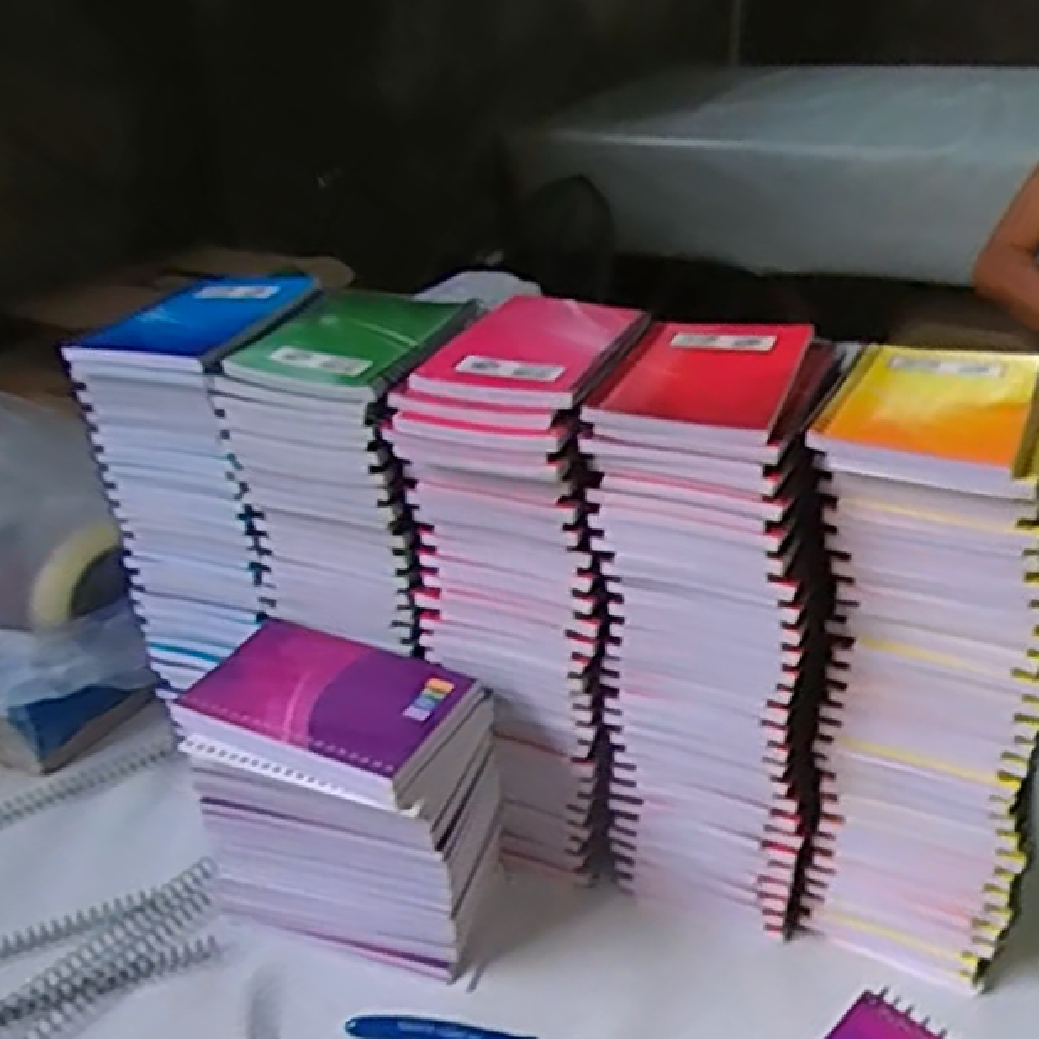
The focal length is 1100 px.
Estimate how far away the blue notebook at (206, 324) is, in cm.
60.4
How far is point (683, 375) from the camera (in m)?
0.52
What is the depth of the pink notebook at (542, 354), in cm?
55.5
